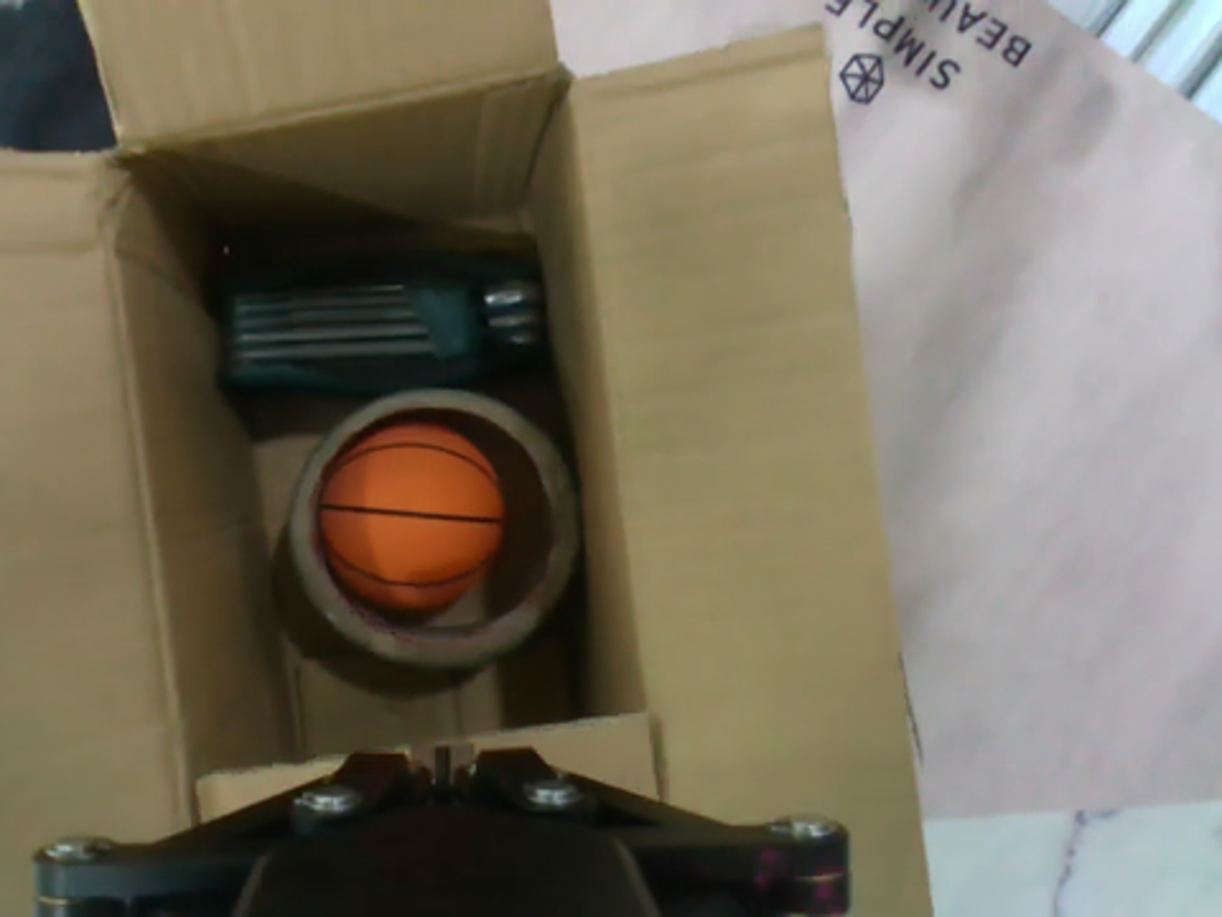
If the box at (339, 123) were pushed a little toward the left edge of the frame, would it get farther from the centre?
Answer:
yes
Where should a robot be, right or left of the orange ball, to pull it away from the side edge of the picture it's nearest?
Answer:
right
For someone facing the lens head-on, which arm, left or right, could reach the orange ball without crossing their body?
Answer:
right
